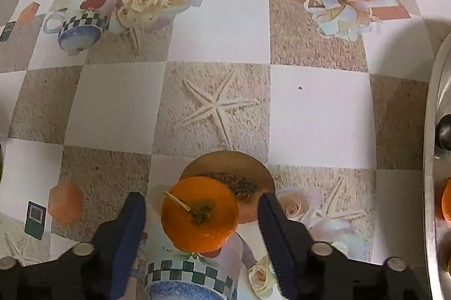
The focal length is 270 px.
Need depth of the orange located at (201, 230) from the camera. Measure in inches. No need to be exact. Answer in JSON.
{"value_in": 4}
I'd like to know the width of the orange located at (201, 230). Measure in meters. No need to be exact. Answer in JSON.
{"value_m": 0.04}
